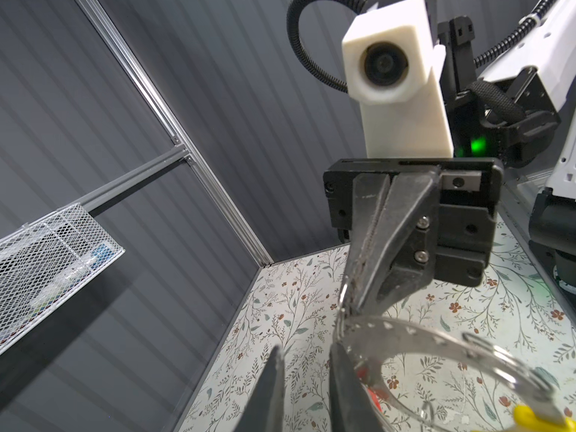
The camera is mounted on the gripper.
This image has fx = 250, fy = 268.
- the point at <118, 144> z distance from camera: 656 millimetres.
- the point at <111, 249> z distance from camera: 470 millimetres.
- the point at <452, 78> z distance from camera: 185 millimetres.
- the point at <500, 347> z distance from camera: 343 millimetres.
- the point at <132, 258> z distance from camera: 616 millimetres.
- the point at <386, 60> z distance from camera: 109 millimetres.
